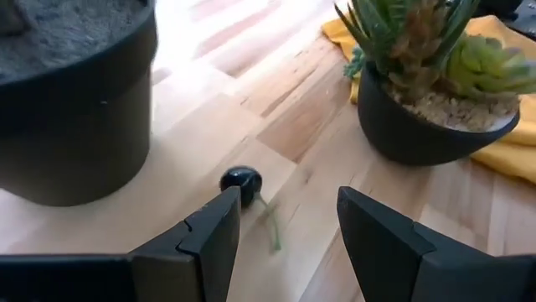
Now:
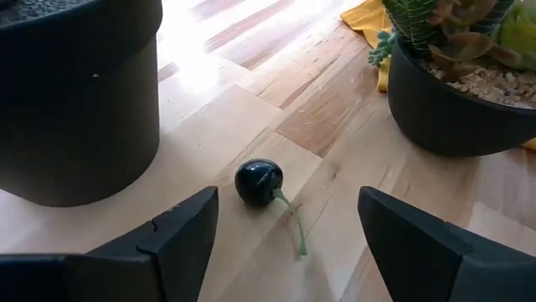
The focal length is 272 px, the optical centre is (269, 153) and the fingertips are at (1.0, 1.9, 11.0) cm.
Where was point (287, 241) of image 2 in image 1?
[264, 237]
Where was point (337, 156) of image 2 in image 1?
[310, 163]
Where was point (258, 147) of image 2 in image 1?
[240, 153]
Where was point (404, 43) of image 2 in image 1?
[370, 67]
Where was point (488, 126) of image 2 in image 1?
[436, 143]
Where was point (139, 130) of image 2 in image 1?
[134, 139]
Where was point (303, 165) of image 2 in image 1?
[280, 170]
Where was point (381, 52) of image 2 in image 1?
[354, 67]
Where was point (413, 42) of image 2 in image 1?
[377, 68]
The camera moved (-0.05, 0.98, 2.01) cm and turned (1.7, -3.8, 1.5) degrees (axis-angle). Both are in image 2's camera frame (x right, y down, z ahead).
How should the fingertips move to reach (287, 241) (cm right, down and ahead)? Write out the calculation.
Match in image 1: (264, 237)
Lens distortion: small
Without the rotation = (264, 237) rotated by (-1.7, 3.8, -1.5) degrees = (284, 246)
Parallax in y = 246 − 241 = 5 px, too small to triangulate
Estimated depth ≈ 13.6 cm
Right of the camera = (x − centre x) × depth / focal length = (287 − 269) × 13.6 / 272 = 0.9 cm
Down from the camera = (y − centre y) × depth / focal length = (241 − 153) × 13.6 / 272 = 4.4 cm
Offset = (right, down, depth) − fingertips = (0.9, 4.4, 13.6) − (1.0, 1.9, 11.0) = (-0.1, 2.5, 2.6) cm
Between the fingers? no
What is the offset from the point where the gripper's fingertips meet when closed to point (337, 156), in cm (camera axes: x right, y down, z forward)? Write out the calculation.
Match in image 1: (310, 163)
Lens distortion: small
Without the rotation = (310, 163) rotated by (-1.7, 3.8, -1.5) degrees = (329, 170)
Parallax in y = 170 − 156 = 14 px
Pixels from centre = 170 − 153 = 17 px
Depth = (focal length × move down − pixels from centre × move ahead) / parallax = (272 × 0.98 − 17 × 2.01) / 14 = (266.56 − 34.17) / 14 = 232.39 / 14 = 16.6 cm
Right of the camera = (x − centre x) × depth / focal length = (337 − 269) × 16.6 / 272 = 4.2 cm
Down from the camera = (y − centre y) × depth / focal length = (156 − 153) × 16.6 / 272 = 0.2 cm
Offset = (right, down, depth) − fingertips = (4.2, 0.2, 16.6) − (1.0, 1.9, 11.0) = (3.2, -1.7, 5.6) cm
Between the fingers? no
